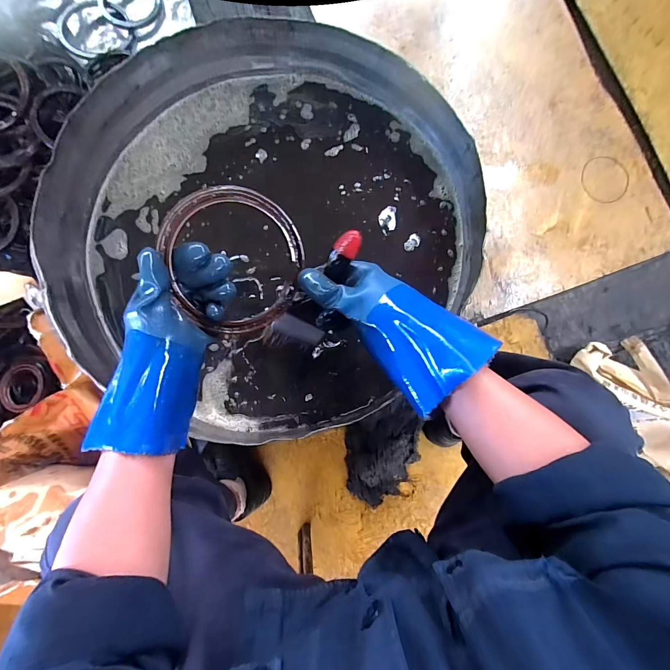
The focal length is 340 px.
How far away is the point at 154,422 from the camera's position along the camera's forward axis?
0.997 feet

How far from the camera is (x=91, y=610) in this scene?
240mm

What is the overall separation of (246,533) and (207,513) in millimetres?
59

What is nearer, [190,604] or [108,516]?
[108,516]

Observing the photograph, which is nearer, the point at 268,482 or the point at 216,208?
the point at 216,208

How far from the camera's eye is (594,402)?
322mm

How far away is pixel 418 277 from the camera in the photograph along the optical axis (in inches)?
19.50

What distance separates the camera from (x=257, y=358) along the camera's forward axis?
0.475m

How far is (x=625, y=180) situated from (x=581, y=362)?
1.536ft

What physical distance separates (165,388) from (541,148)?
967 millimetres

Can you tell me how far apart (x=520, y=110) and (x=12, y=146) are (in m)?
1.132

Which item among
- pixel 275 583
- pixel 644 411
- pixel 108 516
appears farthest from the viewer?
pixel 644 411

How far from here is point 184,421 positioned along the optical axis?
1.106ft

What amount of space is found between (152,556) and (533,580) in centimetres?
29.0

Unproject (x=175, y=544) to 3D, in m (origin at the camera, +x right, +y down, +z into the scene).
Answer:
(-0.154, 0.202, 0.326)

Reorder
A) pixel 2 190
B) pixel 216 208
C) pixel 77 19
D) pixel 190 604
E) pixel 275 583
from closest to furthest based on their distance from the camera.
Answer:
1. pixel 190 604
2. pixel 275 583
3. pixel 216 208
4. pixel 2 190
5. pixel 77 19

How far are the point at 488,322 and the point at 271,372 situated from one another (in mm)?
537

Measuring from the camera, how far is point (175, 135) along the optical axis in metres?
0.512

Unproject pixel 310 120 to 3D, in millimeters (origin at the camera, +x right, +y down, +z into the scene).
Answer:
(-38, -328, 520)

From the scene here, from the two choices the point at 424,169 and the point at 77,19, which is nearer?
the point at 424,169

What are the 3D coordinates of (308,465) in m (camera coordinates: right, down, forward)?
(-0.059, 0.285, 0.737)

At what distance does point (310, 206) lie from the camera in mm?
504

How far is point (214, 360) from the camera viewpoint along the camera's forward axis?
0.471m
